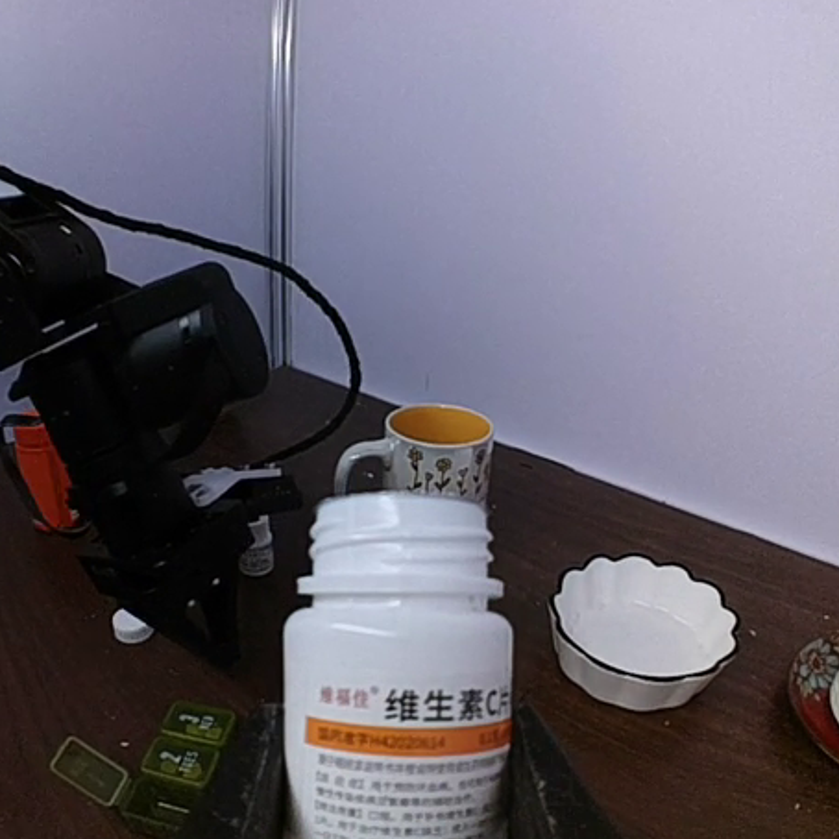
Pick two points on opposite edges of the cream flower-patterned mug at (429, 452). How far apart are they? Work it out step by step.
Real span ≈ 10.7 cm
Opposite edges: (352, 446), (490, 457)
Span in pixels = sqrt((490 - 352)^2 + (457 - 446)^2) = 138 px
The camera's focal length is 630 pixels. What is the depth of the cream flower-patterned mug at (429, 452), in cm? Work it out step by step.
Distance from the camera = focal length * real span / span in pixels = 630 * 10.7 / 138 = 48.8 cm
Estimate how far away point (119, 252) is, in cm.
81.0
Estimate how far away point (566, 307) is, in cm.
69.4
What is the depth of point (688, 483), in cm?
63.3
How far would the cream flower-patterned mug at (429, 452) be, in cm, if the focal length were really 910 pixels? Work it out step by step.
Distance from the camera = focal length * real span / span in pixels = 910 * 10.7 / 138 = 70.6 cm
